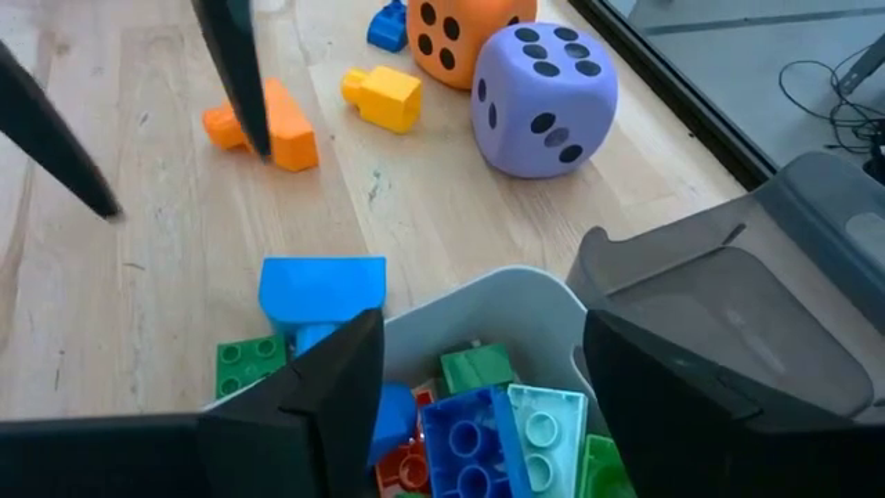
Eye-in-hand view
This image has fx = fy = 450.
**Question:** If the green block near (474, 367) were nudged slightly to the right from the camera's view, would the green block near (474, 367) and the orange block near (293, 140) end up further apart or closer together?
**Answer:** further apart

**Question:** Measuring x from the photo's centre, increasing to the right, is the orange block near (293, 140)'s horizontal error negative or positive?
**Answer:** negative

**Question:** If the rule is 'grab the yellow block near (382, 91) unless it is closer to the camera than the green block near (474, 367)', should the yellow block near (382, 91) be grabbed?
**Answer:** yes

